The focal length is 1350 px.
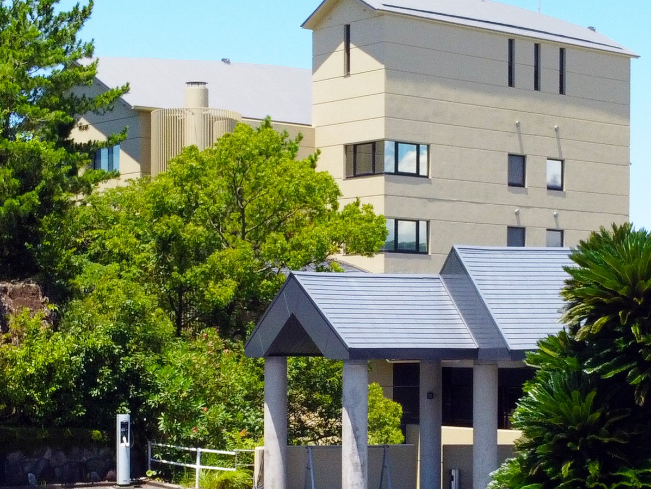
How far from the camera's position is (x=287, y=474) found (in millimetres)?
25462

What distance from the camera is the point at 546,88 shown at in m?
47.2

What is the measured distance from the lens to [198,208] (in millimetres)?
34689

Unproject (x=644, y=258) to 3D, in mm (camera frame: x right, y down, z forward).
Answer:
(3278, 156, 14346)

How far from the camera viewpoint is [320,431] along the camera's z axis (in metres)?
32.0

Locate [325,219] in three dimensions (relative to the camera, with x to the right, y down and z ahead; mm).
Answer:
(-20, -627, 35031)

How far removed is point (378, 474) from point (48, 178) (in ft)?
40.5

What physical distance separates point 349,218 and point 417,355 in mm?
13219

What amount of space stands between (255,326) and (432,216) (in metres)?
17.6

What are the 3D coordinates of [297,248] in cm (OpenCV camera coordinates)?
(-71, 10, 3404)

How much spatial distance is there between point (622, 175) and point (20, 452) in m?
27.6

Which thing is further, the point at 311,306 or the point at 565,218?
the point at 565,218

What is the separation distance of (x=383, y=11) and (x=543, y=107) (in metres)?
7.73

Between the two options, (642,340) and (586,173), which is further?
(586,173)

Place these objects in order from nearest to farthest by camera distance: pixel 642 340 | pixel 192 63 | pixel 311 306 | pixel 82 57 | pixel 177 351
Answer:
pixel 642 340, pixel 311 306, pixel 177 351, pixel 82 57, pixel 192 63

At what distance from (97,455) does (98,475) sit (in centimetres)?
44

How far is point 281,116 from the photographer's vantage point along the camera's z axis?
50795 mm

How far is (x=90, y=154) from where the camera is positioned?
37.4 m

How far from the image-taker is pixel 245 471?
2732 cm

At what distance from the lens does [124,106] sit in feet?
158

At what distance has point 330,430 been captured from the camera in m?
32.2

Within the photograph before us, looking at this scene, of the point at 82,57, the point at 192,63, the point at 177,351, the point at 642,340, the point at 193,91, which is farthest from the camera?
the point at 192,63
